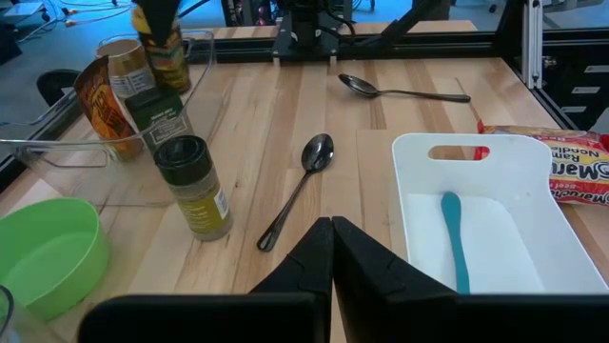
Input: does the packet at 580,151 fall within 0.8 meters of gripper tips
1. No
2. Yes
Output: 2
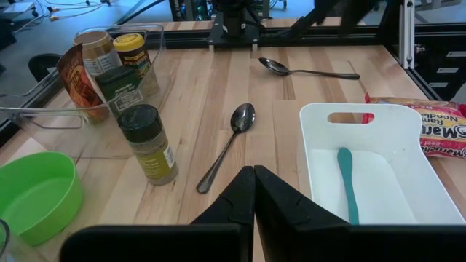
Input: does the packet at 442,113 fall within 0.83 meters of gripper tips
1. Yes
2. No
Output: 1
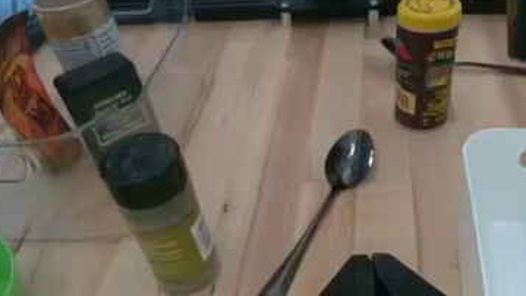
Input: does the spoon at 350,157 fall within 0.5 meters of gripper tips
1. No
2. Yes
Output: 2
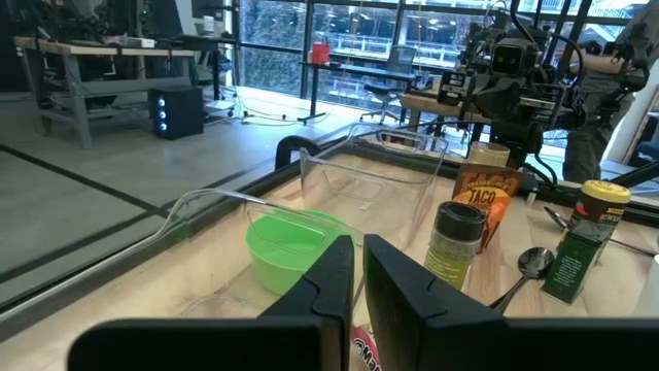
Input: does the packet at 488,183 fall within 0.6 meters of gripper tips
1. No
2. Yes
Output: 2
